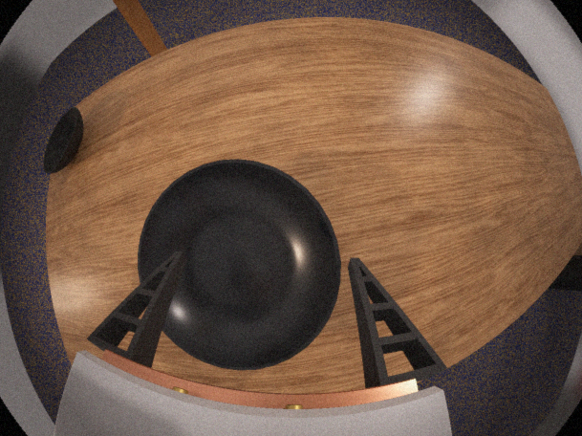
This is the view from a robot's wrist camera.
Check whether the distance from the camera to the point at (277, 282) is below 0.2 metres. Yep.
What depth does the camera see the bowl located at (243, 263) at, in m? 0.175 metres.
